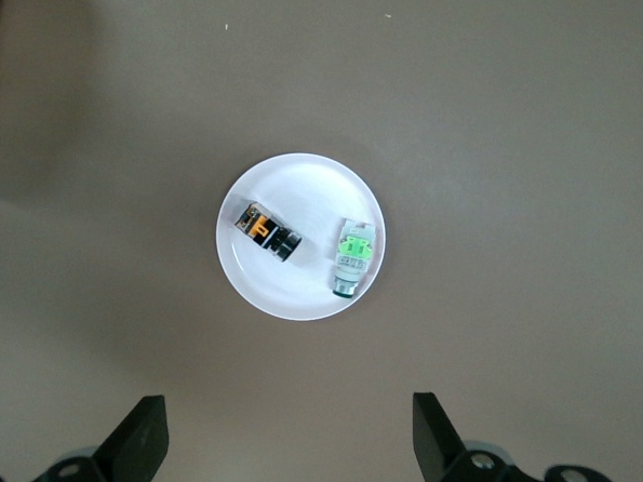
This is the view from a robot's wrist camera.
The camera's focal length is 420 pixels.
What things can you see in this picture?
I can see a round white plate holding a small black and orange object and a small pale object with a bright green part, plus two black gripper fingers at the bottom edge.

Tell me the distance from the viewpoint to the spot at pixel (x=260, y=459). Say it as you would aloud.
fifty-two centimetres

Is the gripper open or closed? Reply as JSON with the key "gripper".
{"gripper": "open"}

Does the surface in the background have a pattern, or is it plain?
It looks plain and smooth, in a greyish-brown colour with some soft shadows.

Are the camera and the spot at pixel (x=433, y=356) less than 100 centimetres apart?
yes

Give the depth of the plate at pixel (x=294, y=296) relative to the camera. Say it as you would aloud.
forty-eight centimetres

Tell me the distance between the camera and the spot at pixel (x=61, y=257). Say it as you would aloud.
forty-eight centimetres

